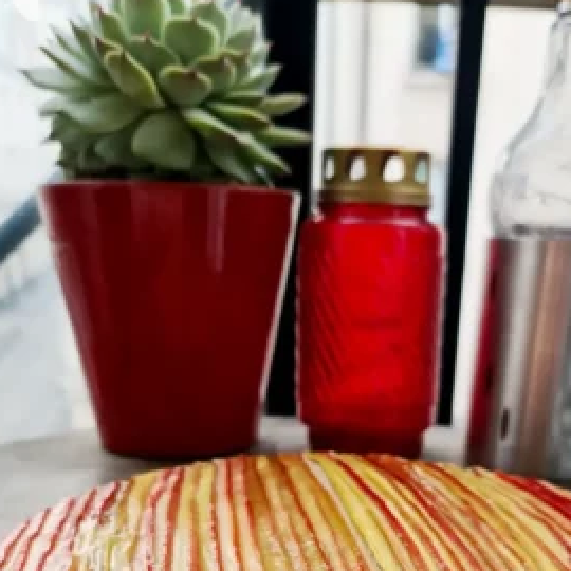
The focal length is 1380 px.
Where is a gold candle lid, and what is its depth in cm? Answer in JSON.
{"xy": [377, 176], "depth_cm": 56.0}
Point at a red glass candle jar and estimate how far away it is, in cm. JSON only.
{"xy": [371, 305], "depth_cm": 58.1}
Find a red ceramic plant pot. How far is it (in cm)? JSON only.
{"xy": [172, 307], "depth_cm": 56.4}
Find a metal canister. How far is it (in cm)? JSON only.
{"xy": [544, 347], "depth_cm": 56.3}
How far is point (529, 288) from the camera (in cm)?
55.8
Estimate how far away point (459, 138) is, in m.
0.68
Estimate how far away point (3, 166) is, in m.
0.70
